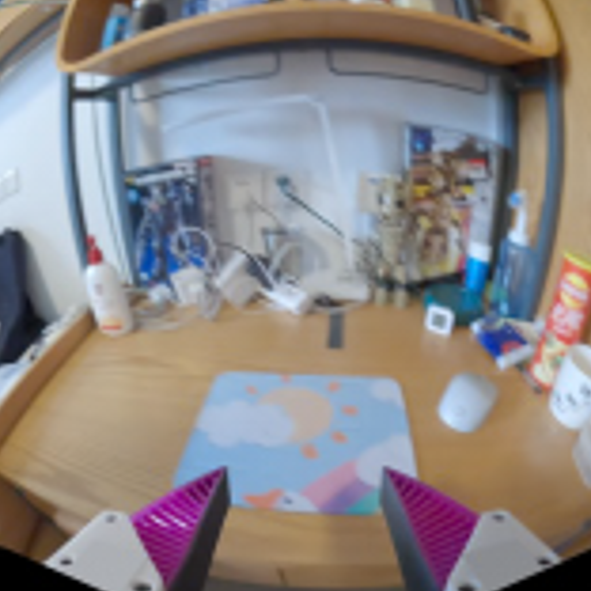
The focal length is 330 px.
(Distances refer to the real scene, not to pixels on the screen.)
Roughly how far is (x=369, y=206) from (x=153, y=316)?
1.611ft

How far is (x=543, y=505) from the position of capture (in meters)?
0.222

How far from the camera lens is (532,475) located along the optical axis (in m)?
0.263

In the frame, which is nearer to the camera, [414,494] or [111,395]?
[414,494]

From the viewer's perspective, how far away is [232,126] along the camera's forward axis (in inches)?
25.62

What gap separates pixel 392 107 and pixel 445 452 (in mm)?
641

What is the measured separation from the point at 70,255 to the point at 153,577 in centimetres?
99.8

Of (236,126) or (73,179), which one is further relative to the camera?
(236,126)

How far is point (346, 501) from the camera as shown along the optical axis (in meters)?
0.274

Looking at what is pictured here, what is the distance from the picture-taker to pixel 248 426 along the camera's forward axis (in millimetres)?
373

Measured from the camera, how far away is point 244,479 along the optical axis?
0.999ft

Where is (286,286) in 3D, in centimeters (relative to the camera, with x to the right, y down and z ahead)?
(-1.8, -1.9, 62.9)

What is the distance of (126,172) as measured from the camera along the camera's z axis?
0.631 metres

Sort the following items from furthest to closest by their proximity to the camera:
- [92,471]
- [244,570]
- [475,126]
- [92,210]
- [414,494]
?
[92,210] > [475,126] > [92,471] > [244,570] > [414,494]

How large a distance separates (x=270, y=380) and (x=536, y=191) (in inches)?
23.79

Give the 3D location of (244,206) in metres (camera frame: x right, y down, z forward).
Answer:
(-0.113, -0.201, 0.717)

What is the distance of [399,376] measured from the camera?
44.4 centimetres

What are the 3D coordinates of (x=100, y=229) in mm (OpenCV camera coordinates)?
(-514, -194, 760)

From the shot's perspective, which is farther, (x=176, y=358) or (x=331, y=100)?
(x=331, y=100)

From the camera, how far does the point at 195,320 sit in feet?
2.042

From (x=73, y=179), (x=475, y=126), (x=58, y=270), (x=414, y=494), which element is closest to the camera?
(x=414, y=494)

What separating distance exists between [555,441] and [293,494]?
1.135 feet

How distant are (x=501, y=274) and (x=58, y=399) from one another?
81.5 centimetres
